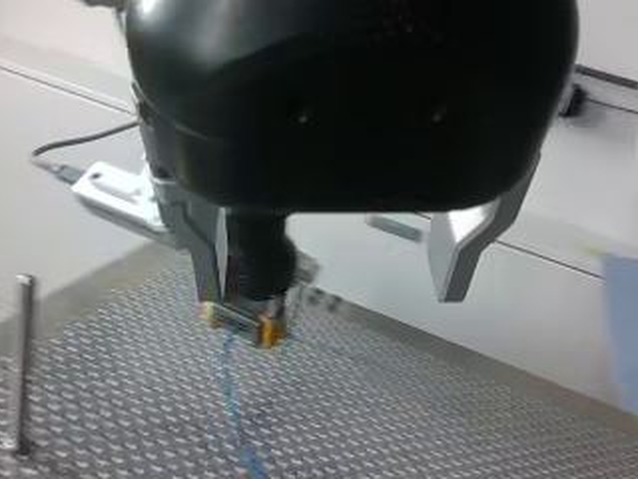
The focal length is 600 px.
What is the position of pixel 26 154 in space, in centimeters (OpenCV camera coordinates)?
(-74.4, -21.6, 152.0)

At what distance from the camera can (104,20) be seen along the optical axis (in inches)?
64.41

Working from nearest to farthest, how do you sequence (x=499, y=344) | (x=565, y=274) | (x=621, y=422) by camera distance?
(x=621, y=422), (x=565, y=274), (x=499, y=344)

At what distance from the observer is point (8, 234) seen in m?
1.614

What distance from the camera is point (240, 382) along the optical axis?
0.632m

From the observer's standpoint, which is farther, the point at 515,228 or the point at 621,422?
the point at 515,228

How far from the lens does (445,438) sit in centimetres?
64.4

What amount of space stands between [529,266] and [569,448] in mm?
579

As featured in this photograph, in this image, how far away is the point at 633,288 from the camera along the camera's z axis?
44.10 inches

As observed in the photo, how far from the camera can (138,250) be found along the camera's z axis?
83.8cm

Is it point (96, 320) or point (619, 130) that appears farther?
point (619, 130)

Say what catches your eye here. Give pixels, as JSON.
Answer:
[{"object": "blue cable", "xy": [228, 398]}]

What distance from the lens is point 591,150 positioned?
1.368 meters

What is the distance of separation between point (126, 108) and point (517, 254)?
92.2cm

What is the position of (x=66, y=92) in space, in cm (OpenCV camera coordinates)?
(-60.2, -35.0, 143.2)

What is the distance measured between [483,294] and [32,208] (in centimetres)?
114.8

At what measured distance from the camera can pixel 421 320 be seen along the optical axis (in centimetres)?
133.5

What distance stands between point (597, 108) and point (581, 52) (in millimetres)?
123
